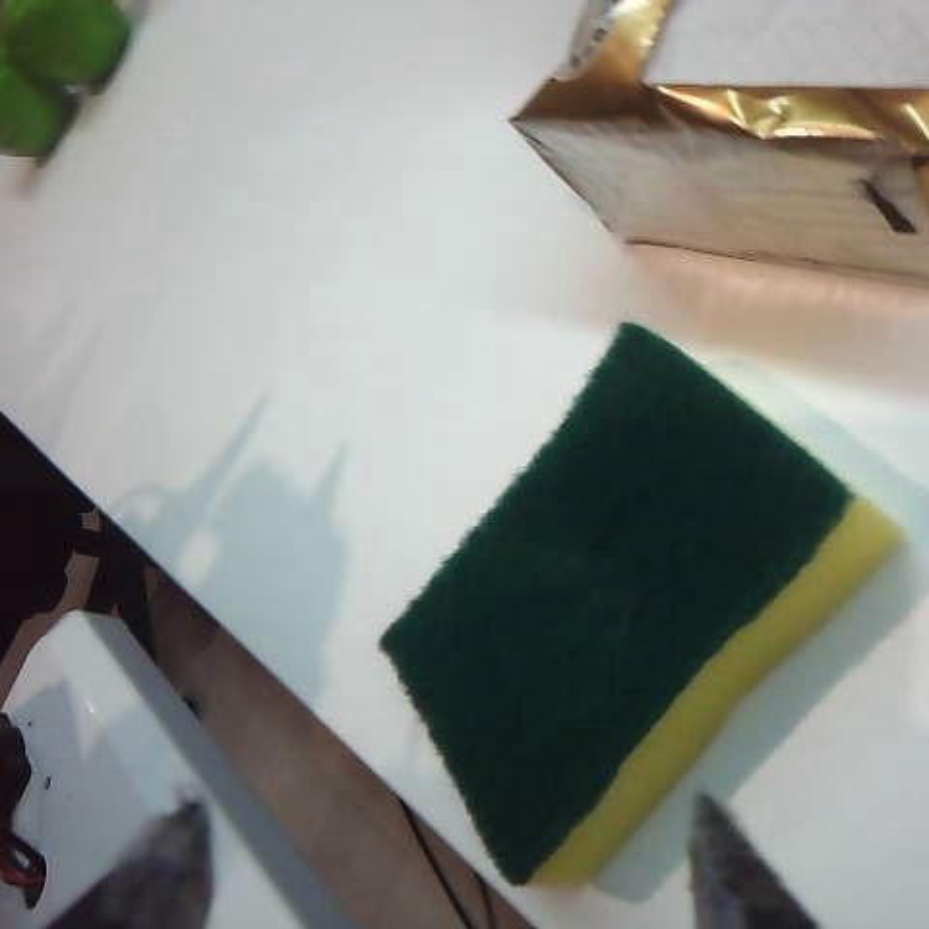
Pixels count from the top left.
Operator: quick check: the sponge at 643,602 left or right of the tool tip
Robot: right
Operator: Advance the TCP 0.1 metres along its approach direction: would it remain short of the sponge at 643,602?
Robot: no
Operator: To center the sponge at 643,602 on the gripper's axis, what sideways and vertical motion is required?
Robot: right 0.028 metres and down 0.033 metres
